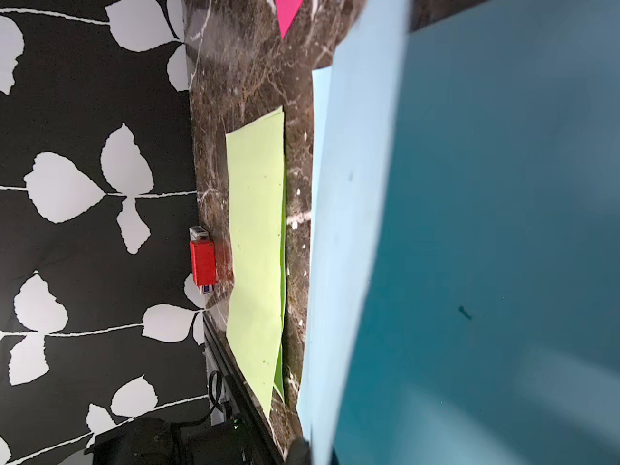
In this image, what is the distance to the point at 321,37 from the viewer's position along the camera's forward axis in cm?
16.6

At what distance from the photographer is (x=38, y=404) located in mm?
515

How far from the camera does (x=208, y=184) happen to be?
45.3 cm

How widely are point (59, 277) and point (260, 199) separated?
1.511 ft

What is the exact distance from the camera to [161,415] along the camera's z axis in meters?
0.609

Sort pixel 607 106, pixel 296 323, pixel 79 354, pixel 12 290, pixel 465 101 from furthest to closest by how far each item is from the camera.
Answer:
1. pixel 79 354
2. pixel 12 290
3. pixel 296 323
4. pixel 465 101
5. pixel 607 106

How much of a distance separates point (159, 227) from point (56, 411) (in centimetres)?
34.3

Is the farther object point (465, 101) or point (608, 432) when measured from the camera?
point (465, 101)

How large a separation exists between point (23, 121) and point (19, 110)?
0.044ft

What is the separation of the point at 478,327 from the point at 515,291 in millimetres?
16

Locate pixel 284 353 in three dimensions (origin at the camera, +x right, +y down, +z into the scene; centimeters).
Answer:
(-2.0, 8.9, 24.5)

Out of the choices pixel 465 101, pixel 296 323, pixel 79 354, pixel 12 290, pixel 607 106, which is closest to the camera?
pixel 607 106

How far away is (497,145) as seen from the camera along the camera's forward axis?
0.090 metres

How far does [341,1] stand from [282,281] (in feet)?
0.511

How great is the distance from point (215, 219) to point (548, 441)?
1.335 ft

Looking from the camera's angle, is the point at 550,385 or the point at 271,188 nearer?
the point at 550,385

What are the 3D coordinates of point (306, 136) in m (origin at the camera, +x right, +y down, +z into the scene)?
(-0.002, -0.050, 0.188)

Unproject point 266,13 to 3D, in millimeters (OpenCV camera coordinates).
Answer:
(-29, -134, 224)

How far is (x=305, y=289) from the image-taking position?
0.204 m

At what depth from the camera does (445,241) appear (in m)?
0.106

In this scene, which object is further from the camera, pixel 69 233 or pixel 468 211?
pixel 69 233

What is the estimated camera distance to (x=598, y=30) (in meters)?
0.070

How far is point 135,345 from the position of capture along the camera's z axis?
57.5 cm
